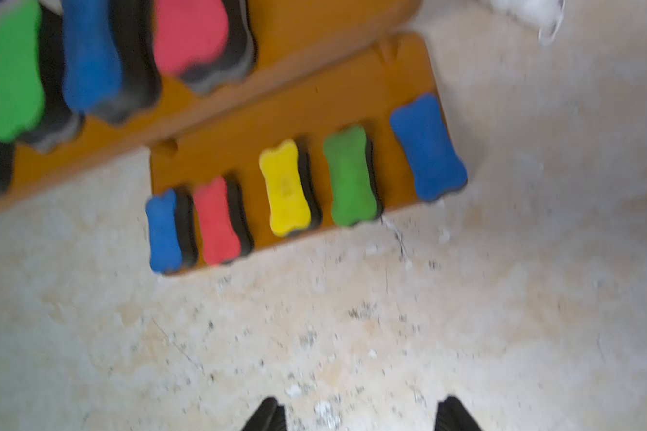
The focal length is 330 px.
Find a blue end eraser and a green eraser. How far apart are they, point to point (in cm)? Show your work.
Blue end eraser: at (439, 172), depth ≈ 22.4 cm
Green eraser: at (349, 150), depth ≈ 24.8 cm
Offset in the image plane ≈ 6.5 cm
Depth offset = 24.8 − 22.4 = 2.4 cm
Total distance = √(offset in the image plane² + depth offset²) = √(6.5² + 2.4²) = 6.9 cm
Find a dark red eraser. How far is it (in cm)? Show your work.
Pixel: (217, 196)
Edges: (211, 180), (230, 261)
Size in pixels = √((230 − 211)² + (261 − 180)²) = 83 px
True size ≈ 7.0 cm
Distance = focal length × true size / size in pixels = 330 × 7.0 / 83 = 27.8 cm
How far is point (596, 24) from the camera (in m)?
0.229
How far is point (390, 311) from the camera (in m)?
0.252
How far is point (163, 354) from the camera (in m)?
0.317
